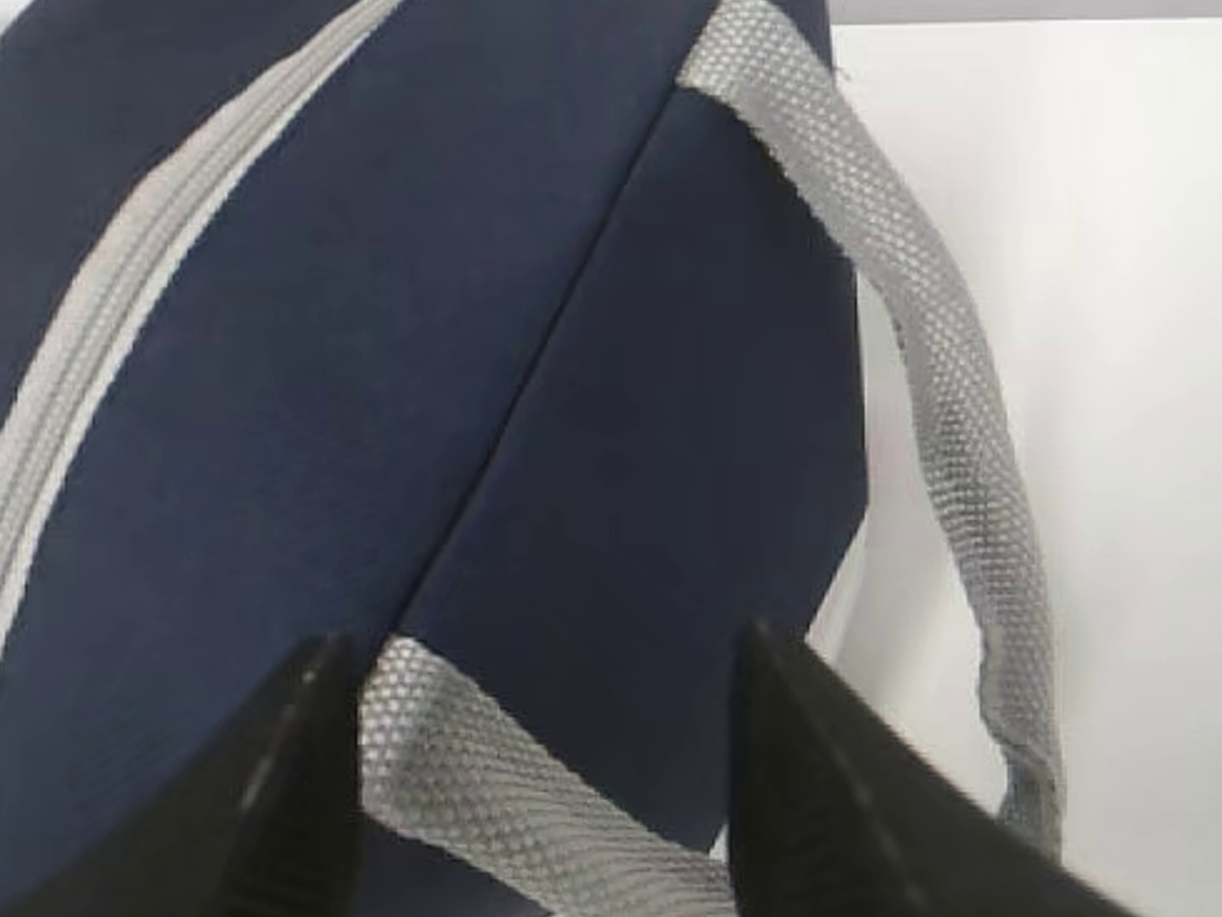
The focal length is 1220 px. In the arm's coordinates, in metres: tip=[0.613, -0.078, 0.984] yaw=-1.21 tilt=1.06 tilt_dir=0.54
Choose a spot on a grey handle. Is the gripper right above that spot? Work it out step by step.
Grey handle: pixel (948, 403)
Spot straight below the gripper: (672, 883)
Gap right in the picture ≈ 0.052 m
Gap up in the picture ≈ 0.080 m
Picture right, in the arm's axes = (cos(yaw), sin(yaw)) = (cos(-1.21), sin(-1.21)) = (0.353, -0.936)
Picture up, in the arm's axes = (-sin(yaw), cos(yaw)) = (0.936, 0.353)
Move = gap right × picture right + gap up × picture up = 0.052 × (0.353, -0.936) + 0.080 × (0.936, 0.353) = (0.093, -0.020) m
Target = tip + move = (0.613, -0.078) + (0.093, -0.020) = (0.706, -0.098) m
Length of the move = √(0.093² + (-0.020)²) = 0.095 m
Lined up (within 0.02 m)? 0.095 ≥ 0.02, so no
